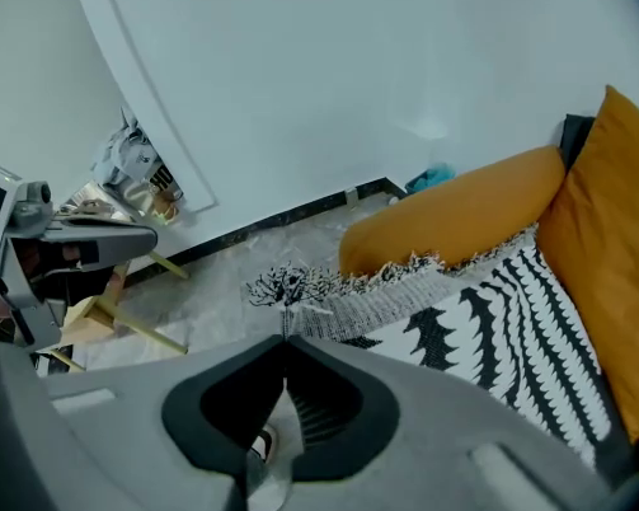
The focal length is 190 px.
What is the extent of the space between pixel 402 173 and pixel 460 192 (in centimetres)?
75.6

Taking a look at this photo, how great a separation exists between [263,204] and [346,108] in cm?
54.7

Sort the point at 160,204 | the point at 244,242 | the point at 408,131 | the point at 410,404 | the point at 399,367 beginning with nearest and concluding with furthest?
1. the point at 410,404
2. the point at 399,367
3. the point at 160,204
4. the point at 408,131
5. the point at 244,242

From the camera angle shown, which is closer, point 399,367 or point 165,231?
point 399,367

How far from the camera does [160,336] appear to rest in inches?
21.24

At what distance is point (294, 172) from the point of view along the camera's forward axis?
78.1cm

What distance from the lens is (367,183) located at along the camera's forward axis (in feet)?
3.147

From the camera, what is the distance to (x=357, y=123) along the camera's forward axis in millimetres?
722

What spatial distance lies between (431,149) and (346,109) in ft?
1.213

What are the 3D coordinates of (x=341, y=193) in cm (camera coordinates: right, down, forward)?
(11.4, -31.1, 95.1)

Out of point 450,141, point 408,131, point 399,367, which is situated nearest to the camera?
point 399,367

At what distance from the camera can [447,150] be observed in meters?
0.643

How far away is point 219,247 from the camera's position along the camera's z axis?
0.911 m

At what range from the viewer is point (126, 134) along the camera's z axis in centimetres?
36.6

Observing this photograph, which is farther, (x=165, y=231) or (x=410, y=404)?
(x=165, y=231)

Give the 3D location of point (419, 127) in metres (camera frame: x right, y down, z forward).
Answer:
(0.436, -0.517, 0.675)

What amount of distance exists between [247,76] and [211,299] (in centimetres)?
89.8

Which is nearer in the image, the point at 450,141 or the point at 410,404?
the point at 410,404

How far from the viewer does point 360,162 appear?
2.822ft

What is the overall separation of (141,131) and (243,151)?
0.388m

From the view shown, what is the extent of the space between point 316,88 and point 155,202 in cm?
75.6

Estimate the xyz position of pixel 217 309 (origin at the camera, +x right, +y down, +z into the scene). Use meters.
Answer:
(-0.429, 0.240, 0.741)

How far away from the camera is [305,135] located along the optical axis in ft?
2.244
